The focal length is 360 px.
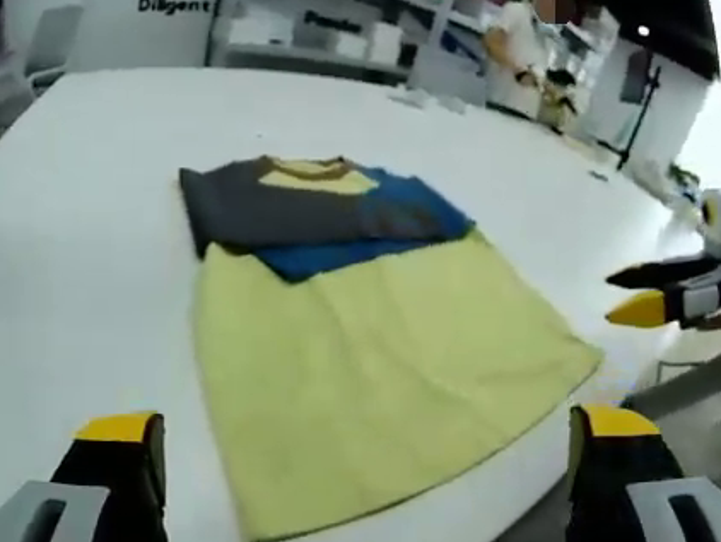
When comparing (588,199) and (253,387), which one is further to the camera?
(588,199)

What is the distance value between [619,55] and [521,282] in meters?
5.783

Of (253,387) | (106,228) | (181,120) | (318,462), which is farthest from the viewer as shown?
(181,120)

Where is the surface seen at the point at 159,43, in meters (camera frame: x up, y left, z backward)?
(1.551, 1.423, -1.879)

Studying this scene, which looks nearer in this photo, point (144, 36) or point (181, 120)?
point (181, 120)

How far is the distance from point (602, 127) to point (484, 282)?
5362mm

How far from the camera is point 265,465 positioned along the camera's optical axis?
18.3cm

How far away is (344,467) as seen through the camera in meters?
0.195

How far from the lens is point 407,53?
2.624 metres

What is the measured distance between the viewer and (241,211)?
0.352m

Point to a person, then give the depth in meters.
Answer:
(523, 45), 1.460 meters

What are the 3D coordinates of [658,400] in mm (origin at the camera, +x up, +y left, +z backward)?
(-147, -317, -273)

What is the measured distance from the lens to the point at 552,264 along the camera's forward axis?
1.518 feet

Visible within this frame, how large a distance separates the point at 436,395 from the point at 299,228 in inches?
8.14

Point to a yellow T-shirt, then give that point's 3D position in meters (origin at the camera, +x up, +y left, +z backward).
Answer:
(363, 353), at (-0.061, -0.002, -0.268)

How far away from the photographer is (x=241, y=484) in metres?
0.169

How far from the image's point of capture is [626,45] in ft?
11.504

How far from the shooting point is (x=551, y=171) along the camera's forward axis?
90.4 cm

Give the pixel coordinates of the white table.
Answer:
(38,284)

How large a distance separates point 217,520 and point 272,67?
2.809m
